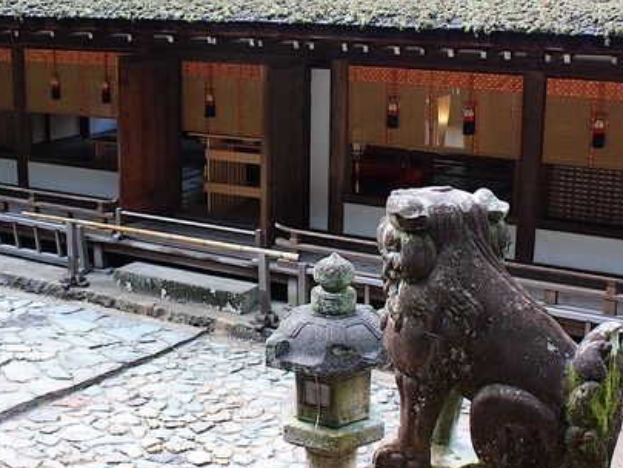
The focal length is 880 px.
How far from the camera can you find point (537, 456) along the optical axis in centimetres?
394

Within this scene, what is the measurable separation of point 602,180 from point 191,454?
614cm

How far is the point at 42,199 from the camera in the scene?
1480 cm

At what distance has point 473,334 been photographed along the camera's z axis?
4039 mm

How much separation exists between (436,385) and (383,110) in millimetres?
8157

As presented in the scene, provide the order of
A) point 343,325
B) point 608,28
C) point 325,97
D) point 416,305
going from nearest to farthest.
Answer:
point 416,305, point 343,325, point 608,28, point 325,97

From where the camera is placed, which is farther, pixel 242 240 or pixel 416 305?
pixel 242 240

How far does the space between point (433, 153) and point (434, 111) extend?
66 centimetres

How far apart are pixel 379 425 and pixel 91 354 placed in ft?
17.2

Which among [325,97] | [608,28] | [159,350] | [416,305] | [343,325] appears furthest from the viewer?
[325,97]

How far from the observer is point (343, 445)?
5566 millimetres

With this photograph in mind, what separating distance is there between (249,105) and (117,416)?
569 centimetres

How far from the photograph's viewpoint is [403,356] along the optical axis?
414cm

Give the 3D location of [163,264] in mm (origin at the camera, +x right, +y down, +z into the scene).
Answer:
(-2099, 424, 12533)

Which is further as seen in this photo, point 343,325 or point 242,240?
point 242,240

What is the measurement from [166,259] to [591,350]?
9.11 meters

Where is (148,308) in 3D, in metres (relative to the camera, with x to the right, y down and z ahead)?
(-2.11, 0.96, 11.45)

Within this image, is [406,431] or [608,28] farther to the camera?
[608,28]

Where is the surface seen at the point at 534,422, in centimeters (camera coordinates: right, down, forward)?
(97, 82, 390)

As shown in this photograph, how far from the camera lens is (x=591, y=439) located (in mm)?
3857

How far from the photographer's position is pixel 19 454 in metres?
7.87

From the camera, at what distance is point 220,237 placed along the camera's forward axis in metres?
12.8

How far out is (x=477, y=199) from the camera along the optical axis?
4195 mm
